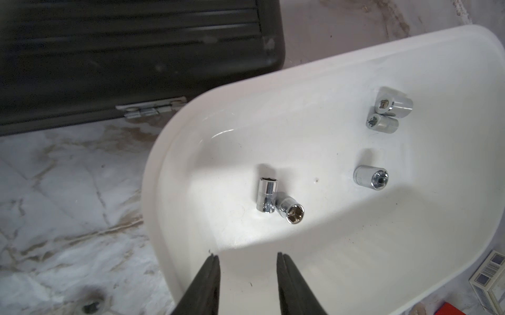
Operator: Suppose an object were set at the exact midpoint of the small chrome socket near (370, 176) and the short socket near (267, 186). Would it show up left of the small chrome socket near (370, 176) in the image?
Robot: yes
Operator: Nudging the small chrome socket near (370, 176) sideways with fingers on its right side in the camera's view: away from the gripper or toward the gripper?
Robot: toward the gripper
